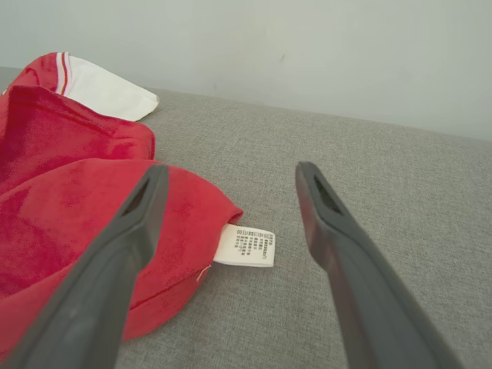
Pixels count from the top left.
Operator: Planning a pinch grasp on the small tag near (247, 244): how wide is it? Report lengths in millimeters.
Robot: 32 mm.
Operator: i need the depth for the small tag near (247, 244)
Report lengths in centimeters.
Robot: 18.1 cm.
